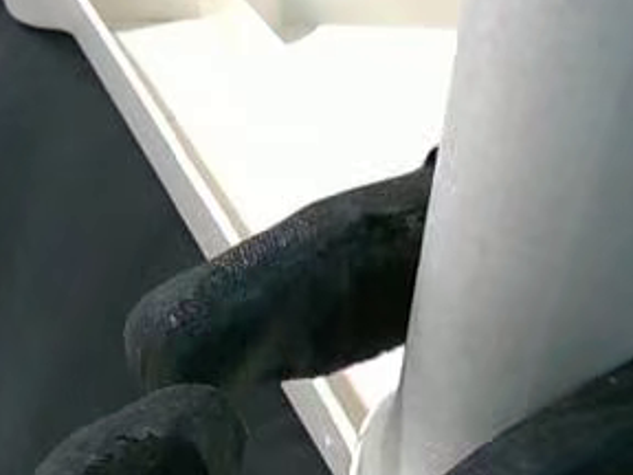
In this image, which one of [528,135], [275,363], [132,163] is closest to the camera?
[528,135]

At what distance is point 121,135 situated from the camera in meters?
0.351

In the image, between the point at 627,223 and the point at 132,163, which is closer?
the point at 627,223

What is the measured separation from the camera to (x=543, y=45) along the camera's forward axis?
0.297 feet

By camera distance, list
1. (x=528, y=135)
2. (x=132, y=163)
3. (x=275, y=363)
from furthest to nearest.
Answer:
(x=132, y=163), (x=275, y=363), (x=528, y=135)

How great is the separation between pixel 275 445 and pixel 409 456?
110mm

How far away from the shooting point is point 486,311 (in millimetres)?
110

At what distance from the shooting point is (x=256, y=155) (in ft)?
1.001

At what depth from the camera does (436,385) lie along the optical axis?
12.3 centimetres

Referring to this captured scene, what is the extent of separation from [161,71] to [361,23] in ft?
0.279

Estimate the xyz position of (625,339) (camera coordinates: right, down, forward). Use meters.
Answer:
(0.038, 0.013, 0.108)

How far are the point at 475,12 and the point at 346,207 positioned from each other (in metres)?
0.042

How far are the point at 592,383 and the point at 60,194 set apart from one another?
0.821ft

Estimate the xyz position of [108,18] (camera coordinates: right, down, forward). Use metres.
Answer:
(-0.082, -0.087, 0.388)

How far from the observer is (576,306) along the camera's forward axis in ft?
0.343

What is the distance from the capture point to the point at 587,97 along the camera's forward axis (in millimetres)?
91

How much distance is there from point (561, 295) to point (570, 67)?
0.093 ft

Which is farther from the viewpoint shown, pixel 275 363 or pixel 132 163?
pixel 132 163

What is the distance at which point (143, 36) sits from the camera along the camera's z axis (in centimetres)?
37.7

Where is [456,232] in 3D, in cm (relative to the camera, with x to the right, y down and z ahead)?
(1.7, -0.1, 11.1)

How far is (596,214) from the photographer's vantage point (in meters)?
0.097

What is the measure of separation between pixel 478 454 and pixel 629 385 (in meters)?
0.021
